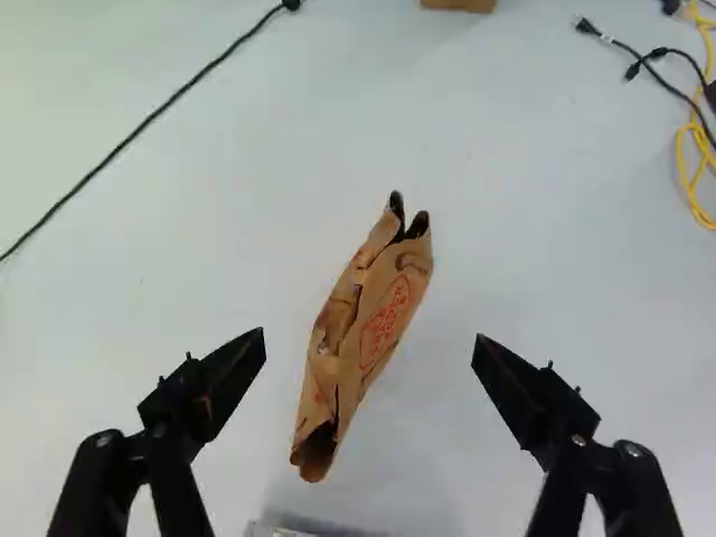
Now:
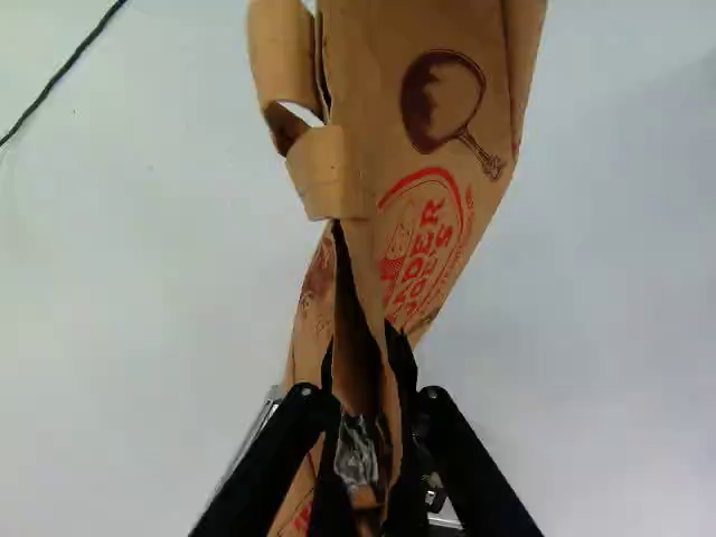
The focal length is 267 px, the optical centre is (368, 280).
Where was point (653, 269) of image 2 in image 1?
[652, 358]
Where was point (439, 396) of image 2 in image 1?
on the gripper
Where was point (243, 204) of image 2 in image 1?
[229, 313]
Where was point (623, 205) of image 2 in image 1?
[606, 297]
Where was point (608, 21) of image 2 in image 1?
[559, 140]
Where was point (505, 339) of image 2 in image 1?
[510, 446]
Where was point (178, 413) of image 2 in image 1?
out of view
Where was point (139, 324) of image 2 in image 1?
hidden
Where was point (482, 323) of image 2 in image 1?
[483, 429]
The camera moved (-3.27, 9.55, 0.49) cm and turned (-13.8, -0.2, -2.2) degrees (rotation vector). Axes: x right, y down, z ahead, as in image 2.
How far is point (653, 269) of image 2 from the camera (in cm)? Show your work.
Match in image 1: (652, 358)
Lens distortion: too large to triangulate
Depth by eye ≈ 69.0 cm
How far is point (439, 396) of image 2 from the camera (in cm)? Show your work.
Match in image 1: it moves with the camera, so can't triangulate
Depth by eye ≈ 12.2 cm
